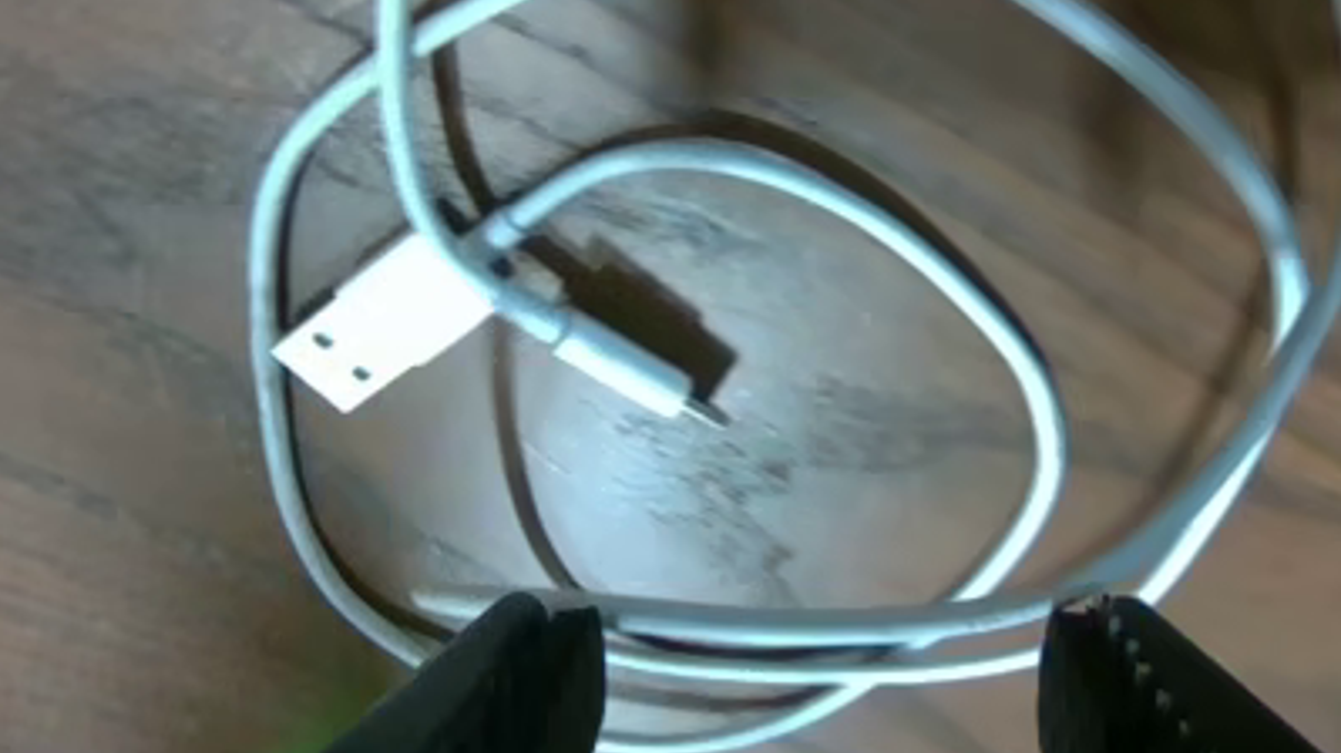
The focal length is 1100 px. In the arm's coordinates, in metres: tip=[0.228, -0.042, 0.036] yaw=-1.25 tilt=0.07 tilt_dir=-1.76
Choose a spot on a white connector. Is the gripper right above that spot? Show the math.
White connector: at (408, 307)
Going straight down, the gripper lands at: (796, 369)
Error right in the picture ≈ -0.046 m
Error up in the picture ≈ 0.010 m
Picture right, in the arm's axes = (cos(yaw), sin(yaw)) = (cos(-1.25), sin(-1.25)) = (0.315, -0.949)
Picture up, in the arm's axes = (-sin(yaw), cos(yaw)) = (0.949, 0.315)
Move = error right · picture right + error up · picture up = -0.046 · (0.315, -0.949) + 0.010 · (0.949, 0.315) = (-0.005, 0.047) m
New position = tip + move = (0.228, -0.042) + (-0.005, 0.047) = (0.223, 0.005) m
Length of the move = √((-0.005)² + 0.047²) = 0.047 m
Lined up (within 0.02 m)? 0.047 ≥ 0.02, so no
